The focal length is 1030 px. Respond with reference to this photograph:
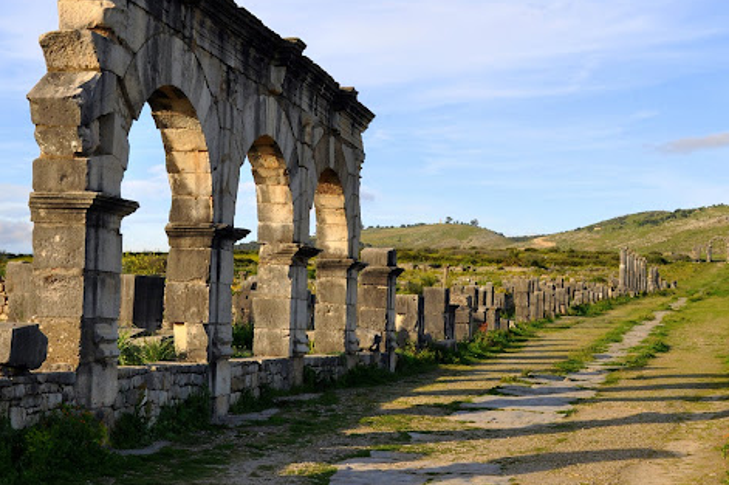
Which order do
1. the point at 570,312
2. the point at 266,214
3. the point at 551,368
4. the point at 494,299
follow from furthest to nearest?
the point at 570,312 → the point at 494,299 → the point at 551,368 → the point at 266,214

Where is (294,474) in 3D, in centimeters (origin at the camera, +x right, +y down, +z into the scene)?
(-65, 215, 958)

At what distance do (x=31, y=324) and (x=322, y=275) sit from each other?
10759mm

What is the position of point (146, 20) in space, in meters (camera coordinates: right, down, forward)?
(-2.44, -2.47, 11.43)

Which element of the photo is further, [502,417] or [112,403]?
[502,417]

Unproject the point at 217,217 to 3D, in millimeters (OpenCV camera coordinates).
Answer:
(-1917, -323, 13400)

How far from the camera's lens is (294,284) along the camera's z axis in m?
16.5

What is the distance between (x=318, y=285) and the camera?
19587 mm

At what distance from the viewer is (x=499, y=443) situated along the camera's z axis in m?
11.6

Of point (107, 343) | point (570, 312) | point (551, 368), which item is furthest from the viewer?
point (570, 312)

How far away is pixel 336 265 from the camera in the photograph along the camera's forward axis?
1940 cm

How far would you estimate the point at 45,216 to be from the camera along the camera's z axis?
10166mm

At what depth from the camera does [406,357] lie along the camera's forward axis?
22234 mm

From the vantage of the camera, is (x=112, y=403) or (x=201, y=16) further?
(x=201, y=16)

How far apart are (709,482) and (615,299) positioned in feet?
138

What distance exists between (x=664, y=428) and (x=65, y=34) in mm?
8332

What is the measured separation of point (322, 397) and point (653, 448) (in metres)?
5.97

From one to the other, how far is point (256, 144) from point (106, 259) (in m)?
6.06

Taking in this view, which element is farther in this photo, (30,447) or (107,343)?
(107,343)

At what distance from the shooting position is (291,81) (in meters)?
16.7

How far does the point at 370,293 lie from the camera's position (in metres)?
21.3

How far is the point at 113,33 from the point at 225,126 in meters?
3.32

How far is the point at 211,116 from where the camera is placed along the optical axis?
1334 centimetres
